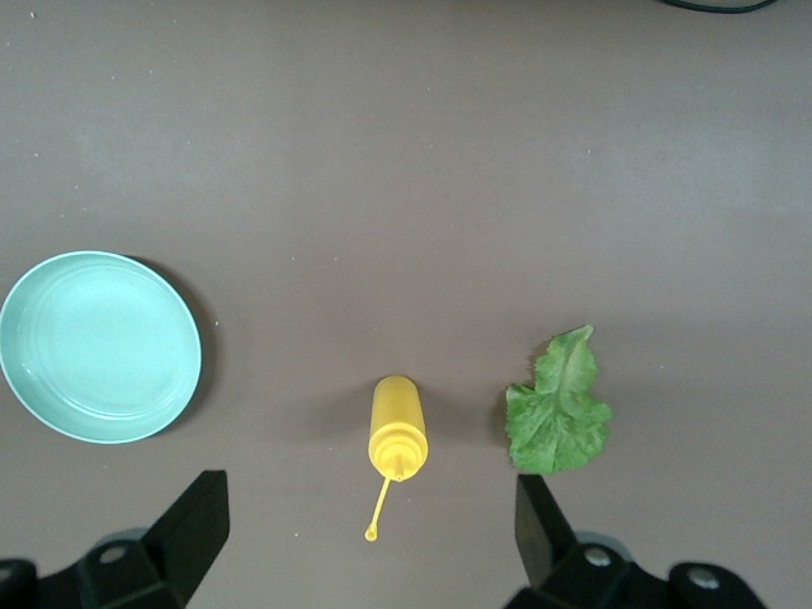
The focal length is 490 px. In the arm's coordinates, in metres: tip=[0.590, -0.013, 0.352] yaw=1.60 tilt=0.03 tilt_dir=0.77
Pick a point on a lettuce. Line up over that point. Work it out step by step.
Lettuce: pixel (557, 406)
Spot straight below the gripper: (387, 316)
Offset right in the image ≈ 0.180 m
Offset up in the image ≈ -0.100 m
Image right, in the arm's axes = (cos(yaw), sin(yaw)) = (cos(1.60), sin(1.60)) = (-0.029, 1.000)
Image up, in the arm's axes = (-sin(yaw), cos(yaw)) = (-1.000, -0.029)
Move = offset right * image right + offset up * image up = 0.180 * (-0.029, 1.000) + (-0.100) * (-1.000, -0.029) = (0.095, 0.183) m
Target = tip + move = (0.590, -0.013) + (0.095, 0.183) = (0.685, 0.170) m
Distance to move = sqrt(0.095^2 + 0.183^2) = 0.206 m
Lined up before the move (within 0.02 m)? 0.206 >= 0.02, so no
